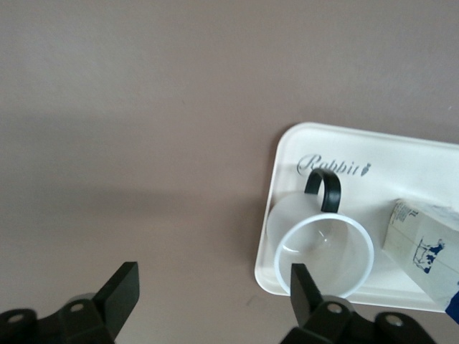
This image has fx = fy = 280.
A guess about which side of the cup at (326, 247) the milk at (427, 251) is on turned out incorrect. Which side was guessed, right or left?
left
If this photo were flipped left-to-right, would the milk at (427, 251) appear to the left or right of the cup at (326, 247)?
left
